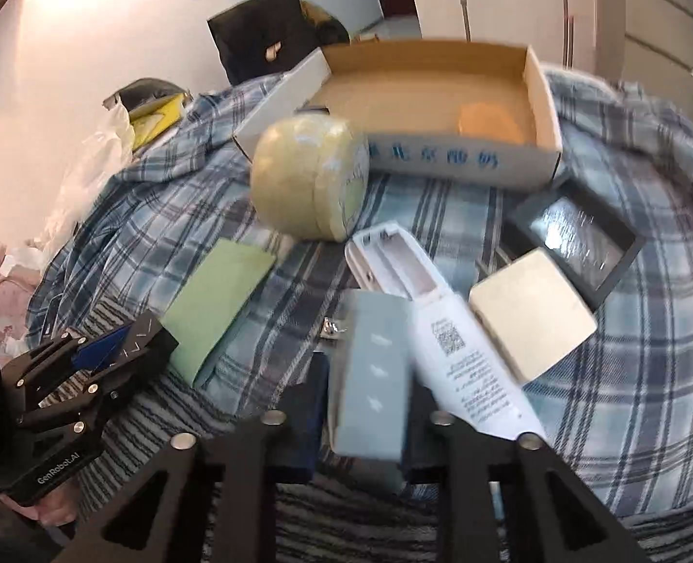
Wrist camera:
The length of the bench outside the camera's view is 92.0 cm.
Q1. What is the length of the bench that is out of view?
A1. The bench is 92.0 cm long.

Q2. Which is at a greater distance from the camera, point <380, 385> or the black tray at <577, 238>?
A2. black tray at <577, 238>

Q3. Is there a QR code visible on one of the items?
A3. Yes, one of the items has a QR code printed on it.

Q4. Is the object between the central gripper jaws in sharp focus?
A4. No, the object between the central gripper jaws looks blurred.

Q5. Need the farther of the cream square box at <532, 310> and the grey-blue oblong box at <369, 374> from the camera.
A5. cream square box

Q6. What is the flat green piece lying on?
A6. The flat green piece is lying on patterned cloth.

